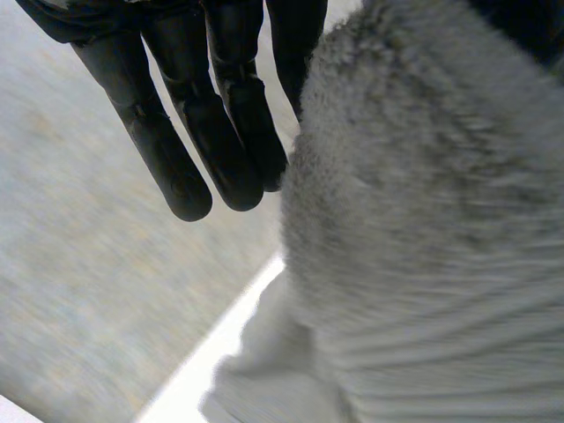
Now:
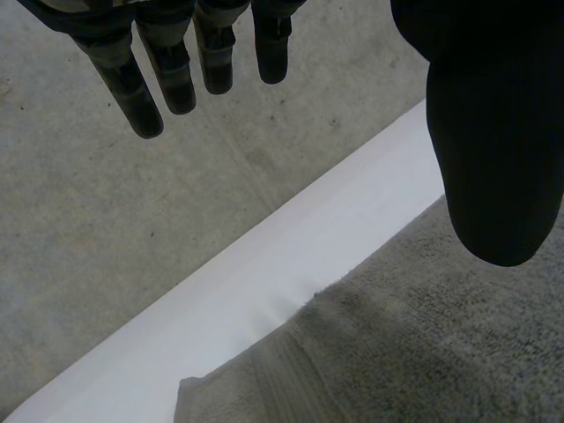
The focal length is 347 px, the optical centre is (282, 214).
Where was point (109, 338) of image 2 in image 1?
[194, 355]
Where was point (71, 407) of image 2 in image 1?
out of view
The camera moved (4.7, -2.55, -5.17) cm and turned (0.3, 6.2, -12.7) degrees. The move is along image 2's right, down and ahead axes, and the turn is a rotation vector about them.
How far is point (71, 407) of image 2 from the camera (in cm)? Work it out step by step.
Same point in image 1: out of view, so can't triangulate
Depth ~ 40.6 cm
